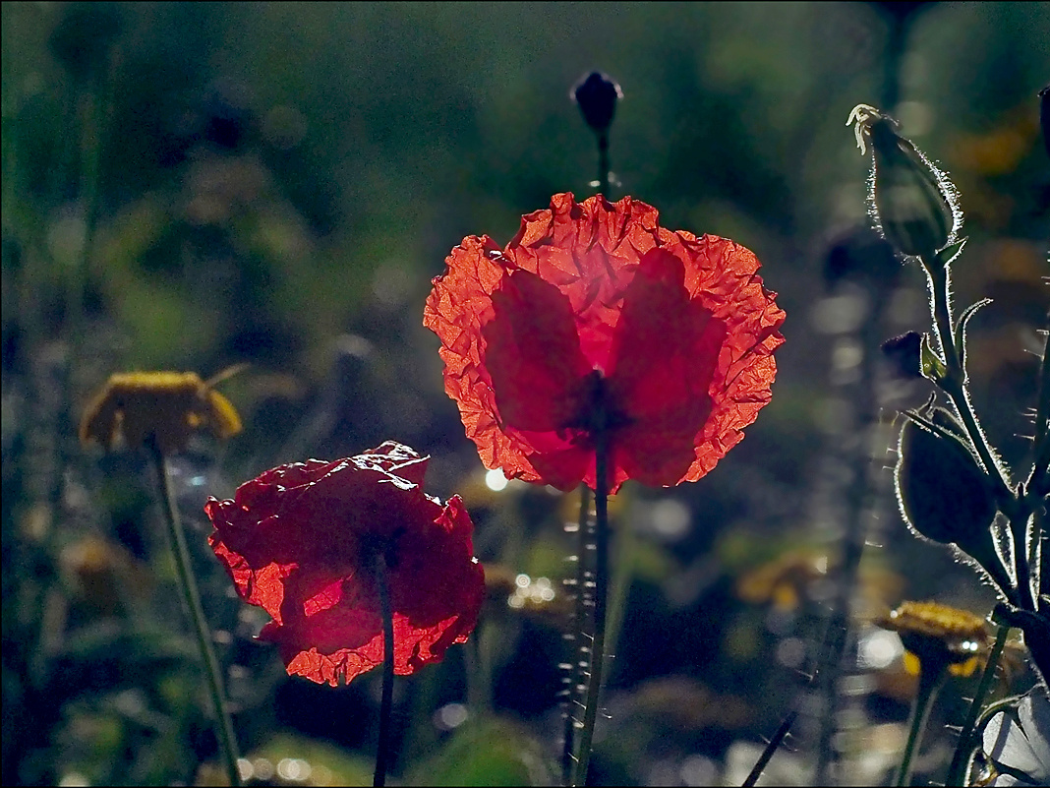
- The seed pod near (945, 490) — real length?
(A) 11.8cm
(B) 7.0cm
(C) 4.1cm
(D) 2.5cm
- (D)
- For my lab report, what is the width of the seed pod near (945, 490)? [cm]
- 1.2cm
